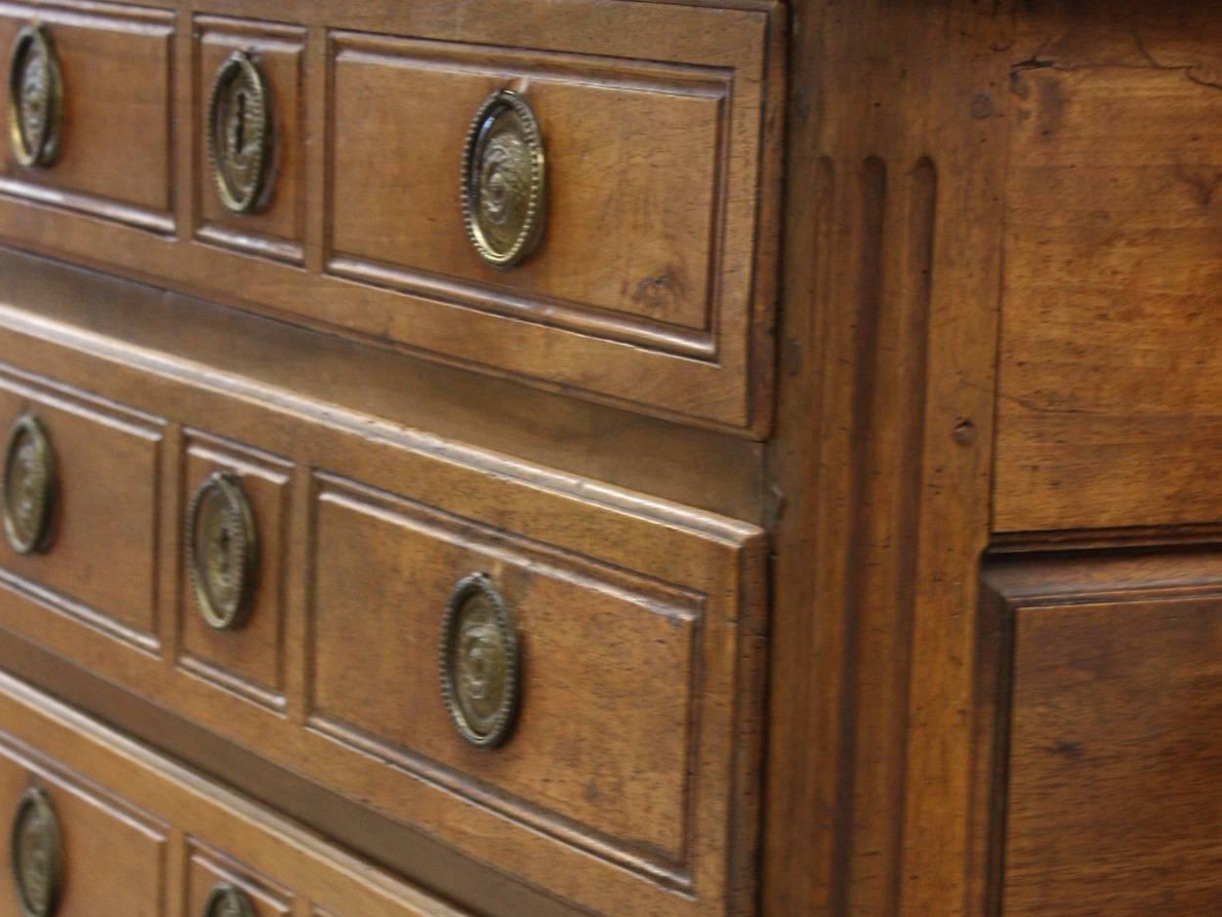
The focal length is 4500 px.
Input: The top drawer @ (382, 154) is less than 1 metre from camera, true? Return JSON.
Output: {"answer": false}
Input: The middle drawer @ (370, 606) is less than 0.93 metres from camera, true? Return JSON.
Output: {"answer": false}
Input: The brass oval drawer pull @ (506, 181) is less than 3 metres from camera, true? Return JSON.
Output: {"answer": true}
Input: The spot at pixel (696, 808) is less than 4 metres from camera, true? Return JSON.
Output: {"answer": true}
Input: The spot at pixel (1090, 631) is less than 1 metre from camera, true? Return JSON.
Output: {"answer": false}
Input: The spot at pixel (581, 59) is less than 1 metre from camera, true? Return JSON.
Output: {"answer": false}
